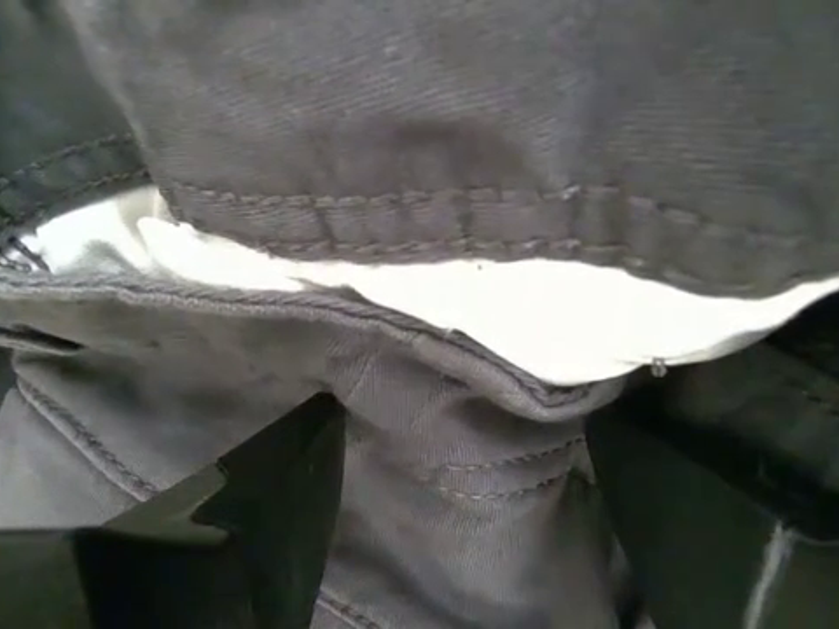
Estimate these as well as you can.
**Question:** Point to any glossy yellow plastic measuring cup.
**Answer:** No glossy yellow plastic measuring cup in this image.

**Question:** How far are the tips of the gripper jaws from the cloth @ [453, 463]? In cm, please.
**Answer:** ~1.5 centimeters.

